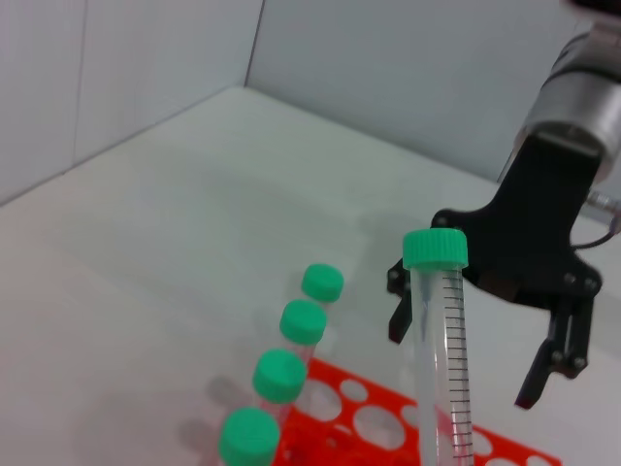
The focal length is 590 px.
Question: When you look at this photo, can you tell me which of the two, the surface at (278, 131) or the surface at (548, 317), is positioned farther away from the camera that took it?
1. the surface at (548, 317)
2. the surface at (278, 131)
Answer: 2

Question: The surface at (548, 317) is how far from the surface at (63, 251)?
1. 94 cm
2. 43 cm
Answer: 2

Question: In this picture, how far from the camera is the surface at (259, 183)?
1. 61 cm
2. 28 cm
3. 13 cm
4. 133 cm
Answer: 1

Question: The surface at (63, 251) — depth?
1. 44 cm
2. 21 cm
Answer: 1

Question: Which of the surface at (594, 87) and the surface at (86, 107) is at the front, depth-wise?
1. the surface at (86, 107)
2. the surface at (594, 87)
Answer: 2

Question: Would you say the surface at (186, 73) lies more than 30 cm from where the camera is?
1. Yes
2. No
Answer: 1

